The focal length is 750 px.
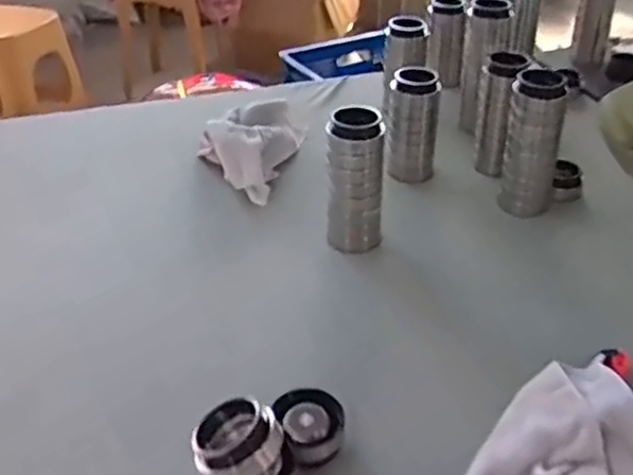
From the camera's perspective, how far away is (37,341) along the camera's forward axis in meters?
0.853

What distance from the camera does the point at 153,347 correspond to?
2.791 feet

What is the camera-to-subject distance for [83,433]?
84.5 cm

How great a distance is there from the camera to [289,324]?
0.809m

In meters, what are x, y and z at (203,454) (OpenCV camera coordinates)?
(-0.088, 0.168, 0.604)

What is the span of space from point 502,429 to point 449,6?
0.837 metres

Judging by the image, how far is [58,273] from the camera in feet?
2.814

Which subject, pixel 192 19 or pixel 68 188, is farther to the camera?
pixel 192 19

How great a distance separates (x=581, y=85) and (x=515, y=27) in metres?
0.157

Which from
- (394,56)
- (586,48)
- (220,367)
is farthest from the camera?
(586,48)

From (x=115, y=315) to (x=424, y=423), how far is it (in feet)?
1.182

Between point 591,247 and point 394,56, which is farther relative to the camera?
point 394,56

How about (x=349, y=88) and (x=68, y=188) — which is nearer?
(x=68, y=188)

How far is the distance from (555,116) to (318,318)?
395 millimetres

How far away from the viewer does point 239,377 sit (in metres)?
0.827

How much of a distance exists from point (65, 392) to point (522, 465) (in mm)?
493

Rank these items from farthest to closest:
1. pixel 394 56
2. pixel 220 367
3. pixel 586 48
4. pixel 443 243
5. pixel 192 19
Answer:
pixel 192 19, pixel 586 48, pixel 394 56, pixel 443 243, pixel 220 367

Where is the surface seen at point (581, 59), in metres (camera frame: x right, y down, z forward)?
(0.501, -0.335, 1.384)

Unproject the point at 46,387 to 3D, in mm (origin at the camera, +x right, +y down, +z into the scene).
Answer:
(-295, 162, 849)

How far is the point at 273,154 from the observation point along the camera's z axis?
109.4 centimetres

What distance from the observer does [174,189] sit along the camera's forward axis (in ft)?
2.771

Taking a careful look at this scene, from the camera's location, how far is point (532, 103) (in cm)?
90.1
